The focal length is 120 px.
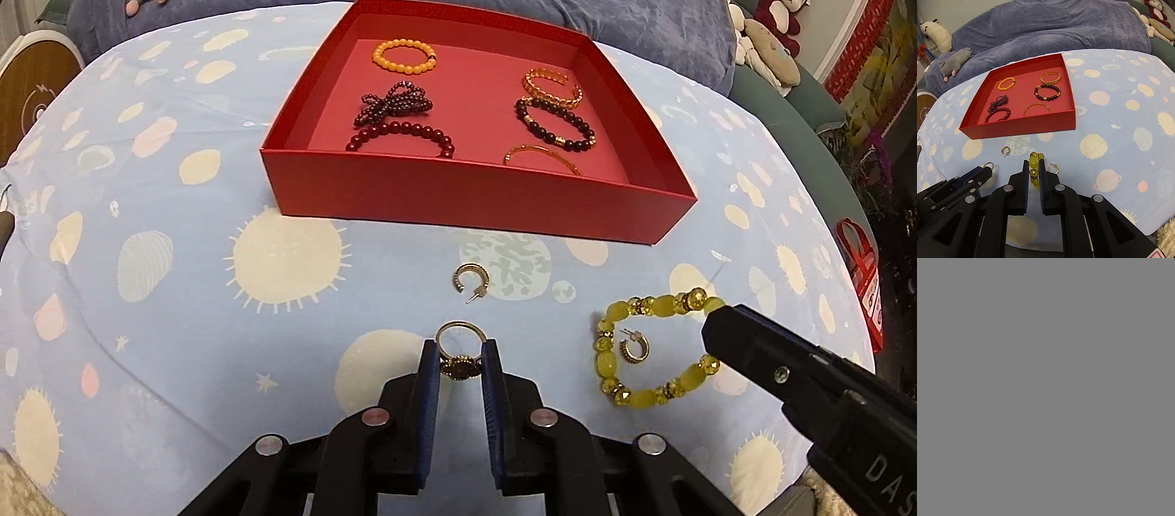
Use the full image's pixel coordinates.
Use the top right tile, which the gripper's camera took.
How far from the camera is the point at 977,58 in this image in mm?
895

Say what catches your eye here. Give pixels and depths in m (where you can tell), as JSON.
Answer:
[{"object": "grey plush mouse", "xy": [956, 61], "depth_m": 0.843}, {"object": "rumpled blue-grey blanket", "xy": [1053, 25]}, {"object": "pale blue cloth", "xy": [1123, 111], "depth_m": 0.217}]

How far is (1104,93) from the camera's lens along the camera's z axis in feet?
0.834

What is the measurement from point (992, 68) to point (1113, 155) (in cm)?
99.2

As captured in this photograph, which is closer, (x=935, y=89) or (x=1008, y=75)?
(x=1008, y=75)

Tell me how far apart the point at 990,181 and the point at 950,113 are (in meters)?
0.356

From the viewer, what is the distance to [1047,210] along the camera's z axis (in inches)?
2.52

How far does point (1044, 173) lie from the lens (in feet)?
0.317

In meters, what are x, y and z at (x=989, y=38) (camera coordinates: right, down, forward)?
(-0.605, -1.029, 1.018)

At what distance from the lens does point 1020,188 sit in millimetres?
77

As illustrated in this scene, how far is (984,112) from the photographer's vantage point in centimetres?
30.6

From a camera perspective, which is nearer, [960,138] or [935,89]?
[960,138]

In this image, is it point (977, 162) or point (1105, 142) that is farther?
point (977, 162)

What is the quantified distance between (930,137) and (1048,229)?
19.88 inches

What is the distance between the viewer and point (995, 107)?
0.302 meters

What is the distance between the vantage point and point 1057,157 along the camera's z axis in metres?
0.197

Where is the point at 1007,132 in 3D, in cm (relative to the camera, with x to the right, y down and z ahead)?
(-7.4, 0.7, 23.0)

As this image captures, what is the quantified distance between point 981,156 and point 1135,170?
287 mm
